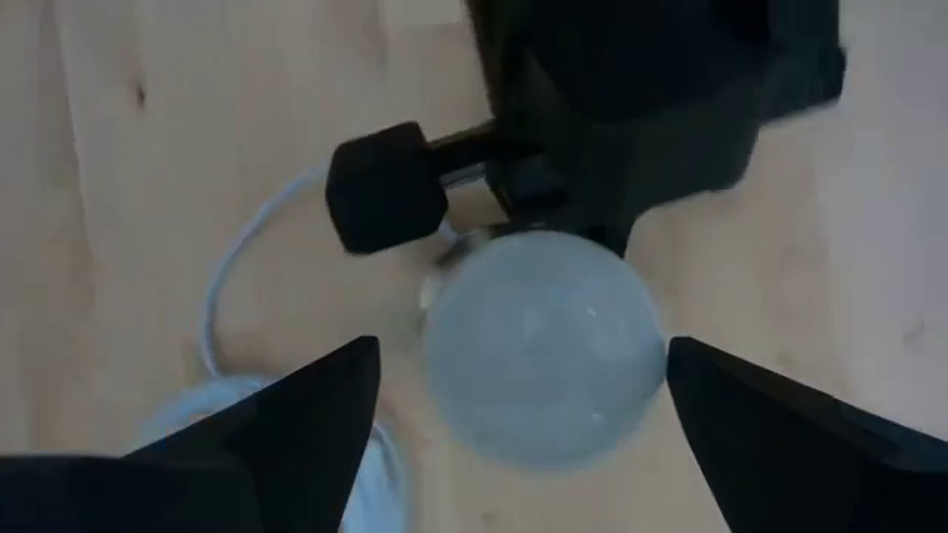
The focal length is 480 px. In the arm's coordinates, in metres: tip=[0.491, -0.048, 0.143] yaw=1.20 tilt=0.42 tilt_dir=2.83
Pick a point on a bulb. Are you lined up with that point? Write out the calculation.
Bulb: pixel (541, 348)
Where the gripper would land: (525, 350)
Error right in the image ≈ 0.004 m
Error up in the image ≈ 0.001 m
Image right, in the arm's axes = (cos(yaw), sin(yaw)) = (cos(1.20), sin(1.20)) = (0.362, 0.932)
Image up, in the arm's axes = (-sin(yaw), cos(yaw)) = (-0.932, 0.362)
Move = error right × image right + error up × image up = 0.004 × (0.362, 0.932) + 0.001 × (-0.932, 0.362) = (0.001, 0.004) m
Goal = tip + move = (0.491, -0.048) + (0.001, 0.004) = (0.492, -0.044) m
Distance to move = √(0.001² + 0.004²) = 0.004 m
Lined up (within 0.02 m)? 0.004 < 0.02, so yes
